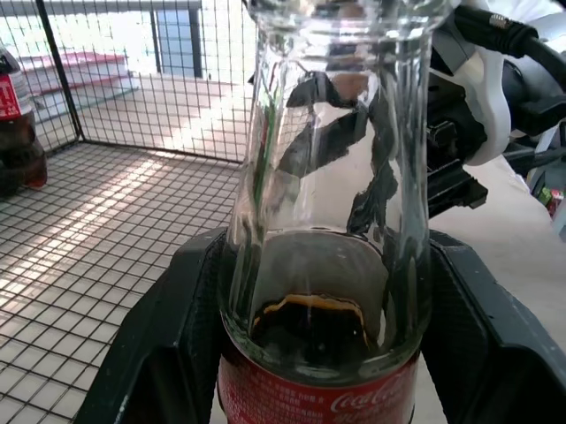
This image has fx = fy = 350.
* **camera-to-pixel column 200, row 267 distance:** 0.072 meters
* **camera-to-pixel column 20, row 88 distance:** 0.295 meters
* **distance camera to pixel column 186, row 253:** 0.076 meters
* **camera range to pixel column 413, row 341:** 0.069 meters
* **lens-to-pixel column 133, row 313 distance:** 0.064 meters
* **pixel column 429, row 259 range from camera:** 0.074 meters
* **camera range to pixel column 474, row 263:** 0.072 meters
